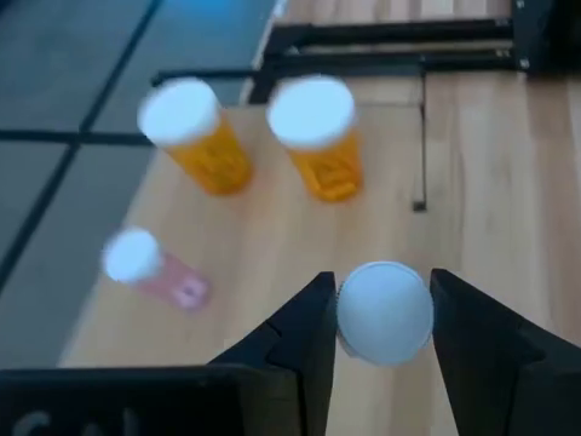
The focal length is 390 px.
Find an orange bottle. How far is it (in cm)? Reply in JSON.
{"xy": [183, 120], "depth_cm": 21.5}
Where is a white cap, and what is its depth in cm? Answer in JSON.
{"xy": [384, 297], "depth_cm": 10.2}
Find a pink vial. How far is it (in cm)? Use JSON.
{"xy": [139, 265], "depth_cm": 18.2}
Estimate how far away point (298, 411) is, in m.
0.062
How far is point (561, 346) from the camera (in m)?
0.064
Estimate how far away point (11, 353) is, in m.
1.304
